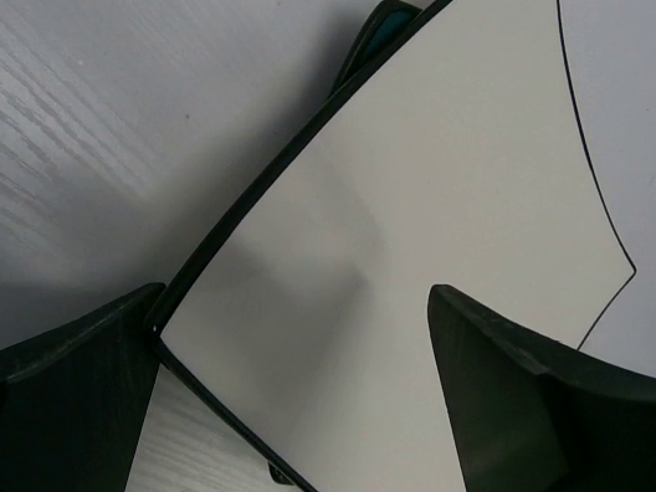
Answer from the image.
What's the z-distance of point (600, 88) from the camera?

32.4 cm

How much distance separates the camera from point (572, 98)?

29.3 cm

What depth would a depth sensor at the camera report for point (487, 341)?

10.2 cm

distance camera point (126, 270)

14.3 cm

